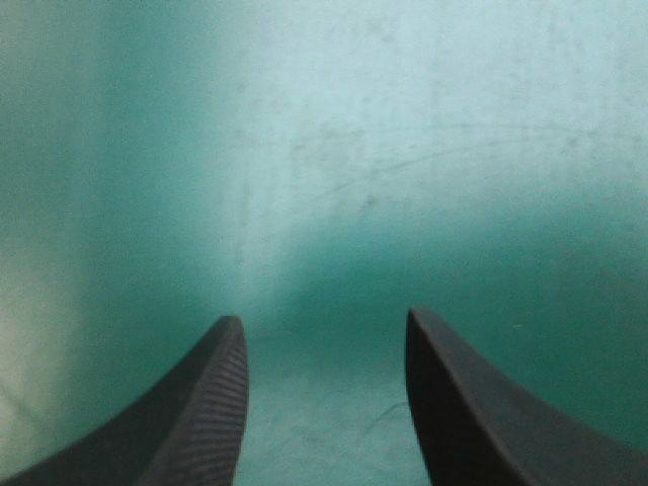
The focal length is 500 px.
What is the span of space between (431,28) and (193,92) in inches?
4.88

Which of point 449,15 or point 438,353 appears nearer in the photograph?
point 438,353

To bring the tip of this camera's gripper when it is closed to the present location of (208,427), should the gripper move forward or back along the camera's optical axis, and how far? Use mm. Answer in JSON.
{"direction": "back", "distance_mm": 34}

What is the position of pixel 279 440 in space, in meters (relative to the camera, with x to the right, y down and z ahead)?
(-0.017, 0.095, 0.215)

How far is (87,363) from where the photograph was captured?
203 mm

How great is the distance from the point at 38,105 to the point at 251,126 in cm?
8.9

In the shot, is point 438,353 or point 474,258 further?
point 474,258

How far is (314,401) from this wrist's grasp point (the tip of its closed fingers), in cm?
11.2

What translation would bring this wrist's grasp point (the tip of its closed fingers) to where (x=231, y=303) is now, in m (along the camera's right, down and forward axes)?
(-0.040, 0.006, 0.098)

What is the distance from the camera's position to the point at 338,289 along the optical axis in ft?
0.753

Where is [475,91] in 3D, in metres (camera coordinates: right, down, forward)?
(0.079, -0.065, 0.257)

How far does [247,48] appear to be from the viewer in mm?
235

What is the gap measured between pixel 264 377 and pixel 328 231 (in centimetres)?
7.0

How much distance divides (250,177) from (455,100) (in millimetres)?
111

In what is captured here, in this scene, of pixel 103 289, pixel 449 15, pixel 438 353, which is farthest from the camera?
pixel 449 15

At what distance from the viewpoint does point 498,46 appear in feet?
0.864

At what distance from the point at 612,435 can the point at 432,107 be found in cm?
18.6

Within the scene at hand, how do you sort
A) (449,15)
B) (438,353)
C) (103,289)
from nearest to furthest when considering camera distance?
(438,353) → (103,289) → (449,15)

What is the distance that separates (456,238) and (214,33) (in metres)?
0.150

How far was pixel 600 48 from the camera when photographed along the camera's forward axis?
0.277 meters

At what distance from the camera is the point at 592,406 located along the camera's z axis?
25.1 centimetres

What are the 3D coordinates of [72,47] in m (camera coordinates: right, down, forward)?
(-0.107, -0.074, 0.219)

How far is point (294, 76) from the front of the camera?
9.36 inches

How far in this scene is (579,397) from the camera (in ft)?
0.821

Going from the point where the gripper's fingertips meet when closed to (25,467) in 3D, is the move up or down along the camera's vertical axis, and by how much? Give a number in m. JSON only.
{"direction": "down", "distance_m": 0.064}

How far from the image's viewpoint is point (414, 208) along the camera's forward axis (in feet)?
0.796
